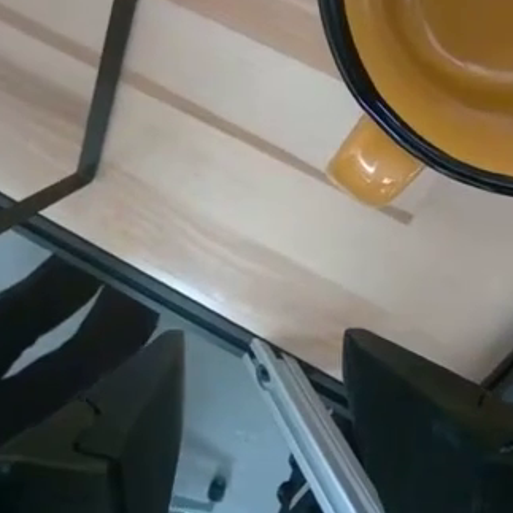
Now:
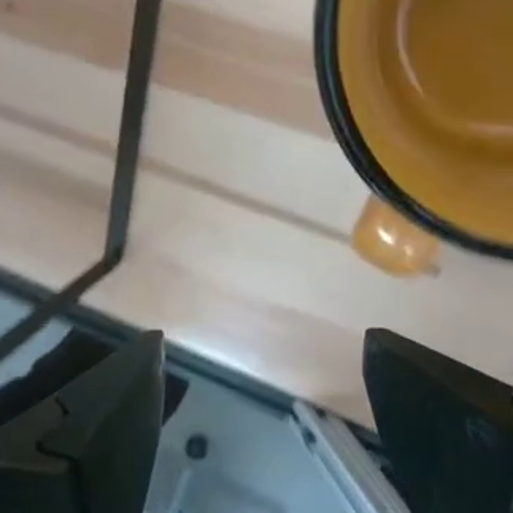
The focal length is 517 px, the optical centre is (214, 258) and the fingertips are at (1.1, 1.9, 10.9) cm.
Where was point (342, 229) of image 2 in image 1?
[324, 167]
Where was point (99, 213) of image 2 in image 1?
[75, 126]
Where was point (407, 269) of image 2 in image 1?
[381, 196]
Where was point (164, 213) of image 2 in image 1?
[145, 134]
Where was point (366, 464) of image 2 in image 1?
[316, 405]
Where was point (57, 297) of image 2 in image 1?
[18, 207]
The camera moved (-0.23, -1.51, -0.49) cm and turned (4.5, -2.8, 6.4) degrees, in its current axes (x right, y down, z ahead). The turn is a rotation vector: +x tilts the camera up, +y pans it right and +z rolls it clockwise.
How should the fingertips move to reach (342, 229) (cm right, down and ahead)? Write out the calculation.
Match in image 1: (324, 167)
Lens distortion: small
Corrected for the turn = (324, 167) rotated by (-4.5, 2.8, -6.4) degrees = (341, 194)
Parallax in y = 194 − 229 = -35 px
Pixels from centre = 194 − 258 = -64 px
Depth = (focal length × move down − pixels from centre × move ahead) ÷ parallax = (517 × (-1.51) − (-64) × (-0.49)) ÷ (-35) = (-780.67 − 31.36) ÷ (-35) = -812.03 ÷ (-35) = 23.2 cm
Right of the camera = (x − centre x) × depth ÷ focal length = (342 − 214) × 23.2 ÷ 517 = 5.7 cm
Down from the camera = (y − centre y) × depth ÷ focal length = (229 − 258) × 23.2 ÷ 517 = -1.3 cm
Offset = (right, down, depth) − fingertips = (5.7, -1.3, 23.2) − (1.1, 1.9, 10.9) = (4.6, -3.2, 12.3) cm
Between the fingers? no
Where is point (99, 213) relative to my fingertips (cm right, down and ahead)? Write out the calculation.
Match in image 1: (75, 126)
Lens distortion: small
Corrected for the turn = (75, 126) rotated by (-4.5, 2.8, -6.4) degrees = (92, 184)
Parallax in y = 184 − 213 = -29 px
Pixels from centre = 184 − 258 = -74 px
Depth = (focal length × move down − pixels from centre × move ahead) ÷ parallax = (517 × (-1.51) − (-74) × (-0.49)) ÷ (-29) = (-780.67 − 36.26) ÷ (-29) = -816.93 ÷ (-29) = 28.2 cm
Right of the camera = (x − centre x) × depth ÷ focal length = (99 − 214) × 28.2 ÷ 517 = -6.3 cm
Down from the camera = (y − centre y) × depth ÷ focal length = (213 − 258) × 28.2 ÷ 517 = -2.5 cm
Offset = (right, down, depth) − fingertips = (-6.3, -2.5, 28.2) − (1.1, 1.9, 10.9) = (-7.4, -4.4, 17.3) cm
Between the fingers? no
